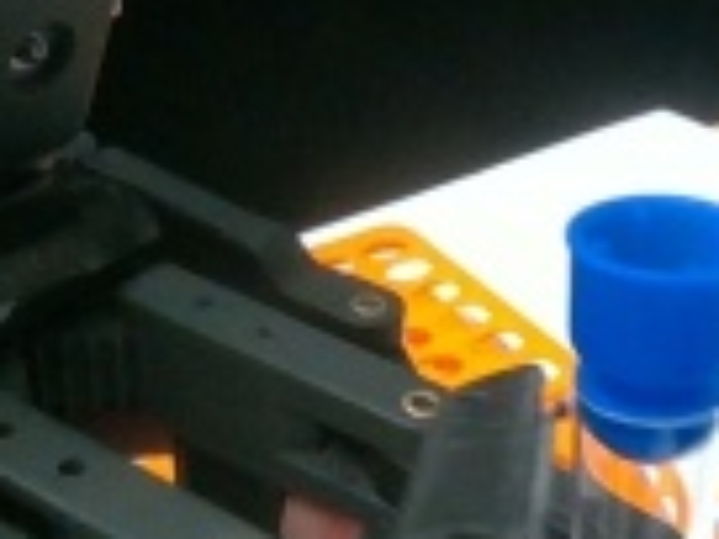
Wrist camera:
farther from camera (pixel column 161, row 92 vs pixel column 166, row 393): pixel column 161, row 92
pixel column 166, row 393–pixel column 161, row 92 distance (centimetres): 104
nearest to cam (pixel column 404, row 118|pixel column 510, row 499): pixel column 510, row 499
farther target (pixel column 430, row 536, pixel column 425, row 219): pixel column 425, row 219
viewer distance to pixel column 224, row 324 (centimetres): 16
